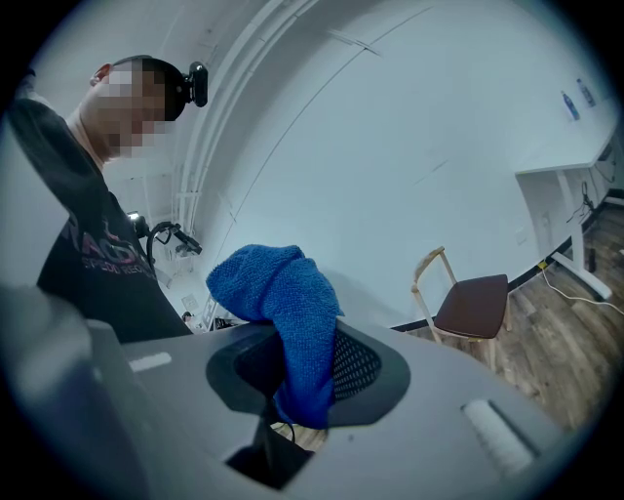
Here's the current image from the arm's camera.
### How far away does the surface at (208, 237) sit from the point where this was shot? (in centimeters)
about 273.2 centimeters

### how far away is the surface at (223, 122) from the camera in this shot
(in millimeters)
about 1126 millimeters

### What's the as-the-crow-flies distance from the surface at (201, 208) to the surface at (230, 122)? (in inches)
about 70.7 inches

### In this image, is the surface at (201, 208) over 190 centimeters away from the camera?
yep

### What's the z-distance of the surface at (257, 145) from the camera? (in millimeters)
about 1392 millimeters

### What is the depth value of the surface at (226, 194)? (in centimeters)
about 193.4 centimeters

